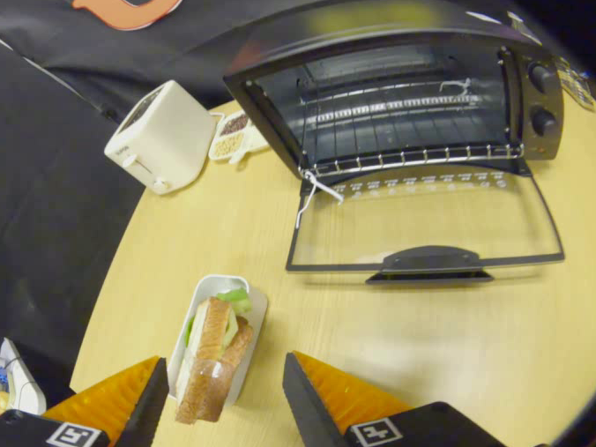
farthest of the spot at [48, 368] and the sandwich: The spot at [48, 368].
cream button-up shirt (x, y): Not visible.
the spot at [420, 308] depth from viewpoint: 238 millimetres.
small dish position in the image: [231, 136]
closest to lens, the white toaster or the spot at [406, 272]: The spot at [406, 272].
